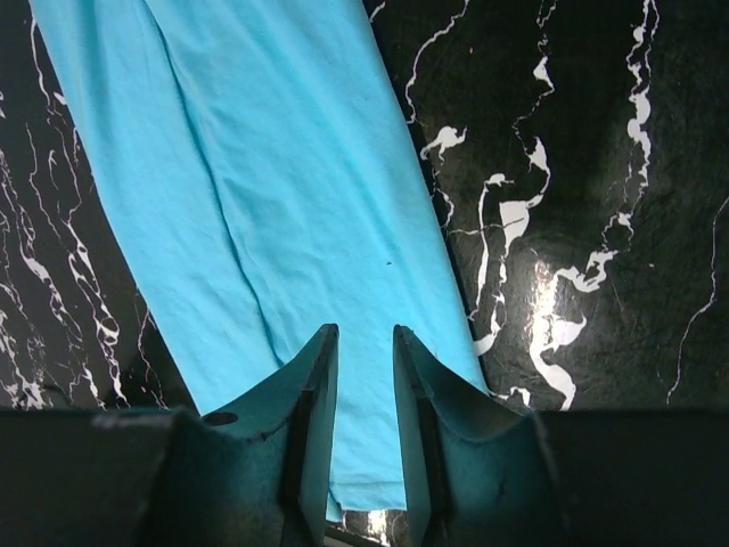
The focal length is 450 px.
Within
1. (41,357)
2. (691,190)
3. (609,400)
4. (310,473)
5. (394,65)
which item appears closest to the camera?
(310,473)

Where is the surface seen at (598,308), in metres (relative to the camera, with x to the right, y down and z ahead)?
(0.108, 0.014, 0.208)

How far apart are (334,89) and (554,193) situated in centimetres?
11.1

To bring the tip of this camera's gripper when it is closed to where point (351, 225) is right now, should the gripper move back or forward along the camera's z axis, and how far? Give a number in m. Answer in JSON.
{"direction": "forward", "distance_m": 0.086}

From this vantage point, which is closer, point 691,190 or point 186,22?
point 691,190

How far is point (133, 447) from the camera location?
33 mm

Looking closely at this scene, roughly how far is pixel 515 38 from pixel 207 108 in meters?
0.155

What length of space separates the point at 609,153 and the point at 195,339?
0.896 ft

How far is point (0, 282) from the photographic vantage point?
15.02 inches

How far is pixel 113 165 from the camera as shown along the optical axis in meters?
0.283

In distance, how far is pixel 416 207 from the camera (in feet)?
0.714

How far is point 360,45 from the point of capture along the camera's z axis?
0.648 feet

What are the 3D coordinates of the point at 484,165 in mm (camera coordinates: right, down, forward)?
(53, -51, 204)

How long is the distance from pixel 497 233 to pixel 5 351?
18.50 inches

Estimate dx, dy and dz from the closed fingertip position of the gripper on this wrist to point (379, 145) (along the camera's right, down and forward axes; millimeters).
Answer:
(7, -83, 63)

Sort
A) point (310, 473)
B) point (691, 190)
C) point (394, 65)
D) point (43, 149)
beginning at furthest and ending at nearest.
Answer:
point (43, 149) → point (394, 65) → point (691, 190) → point (310, 473)

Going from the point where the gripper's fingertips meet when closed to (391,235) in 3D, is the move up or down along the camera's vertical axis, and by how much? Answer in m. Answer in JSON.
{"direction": "up", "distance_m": 0.041}

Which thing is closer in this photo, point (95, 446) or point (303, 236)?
point (95, 446)

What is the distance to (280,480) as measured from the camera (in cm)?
6.1

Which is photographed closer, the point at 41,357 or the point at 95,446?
the point at 95,446

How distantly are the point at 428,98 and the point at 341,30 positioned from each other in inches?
1.94

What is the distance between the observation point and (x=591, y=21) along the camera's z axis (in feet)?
0.557

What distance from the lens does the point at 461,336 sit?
23.4 cm

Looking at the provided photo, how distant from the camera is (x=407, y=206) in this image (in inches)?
8.62

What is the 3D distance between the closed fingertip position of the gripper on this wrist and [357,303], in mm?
103

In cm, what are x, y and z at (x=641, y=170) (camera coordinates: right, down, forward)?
(11.2, -4.4, 18.2)

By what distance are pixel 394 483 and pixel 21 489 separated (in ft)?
0.955
